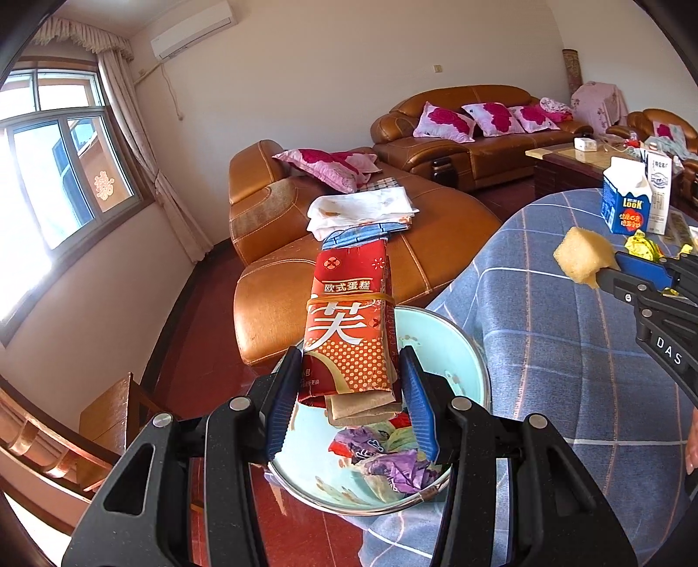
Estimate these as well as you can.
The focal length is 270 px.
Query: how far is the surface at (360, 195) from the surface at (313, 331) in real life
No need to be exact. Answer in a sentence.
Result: The distance separating the surface at (313, 331) and the surface at (360, 195) is roughly 110 centimeters.
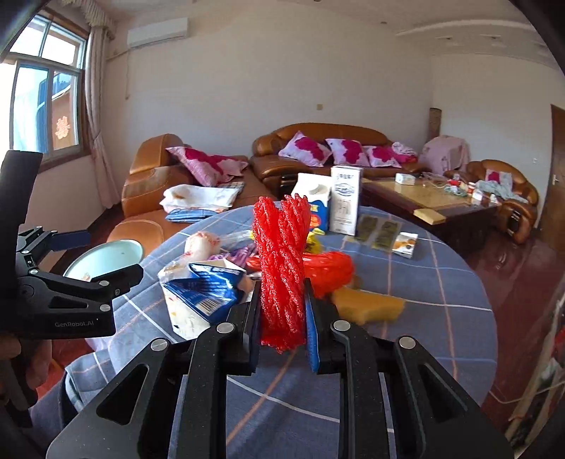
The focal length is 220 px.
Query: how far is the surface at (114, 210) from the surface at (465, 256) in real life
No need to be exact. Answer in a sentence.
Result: The distance separating the surface at (465, 256) and the surface at (114, 210) is roughly 379 centimeters.
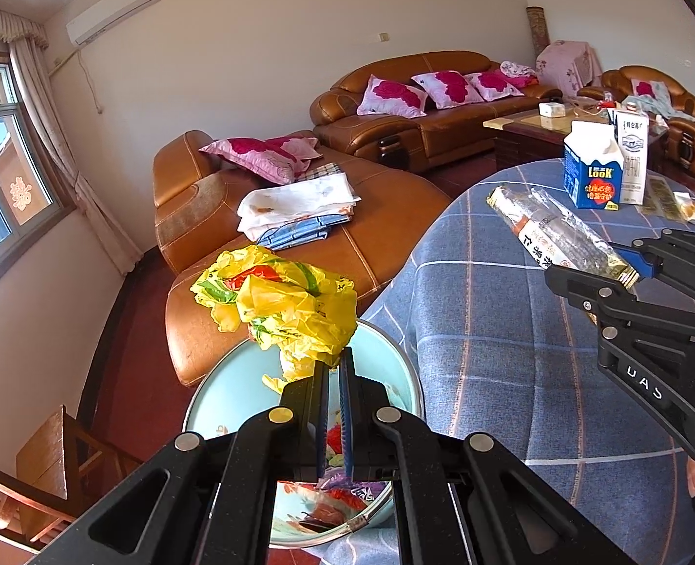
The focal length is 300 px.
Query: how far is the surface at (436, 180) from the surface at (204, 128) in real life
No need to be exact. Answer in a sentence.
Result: The distance separating the surface at (204, 128) and the surface at (436, 180) is roughly 185 centimeters.
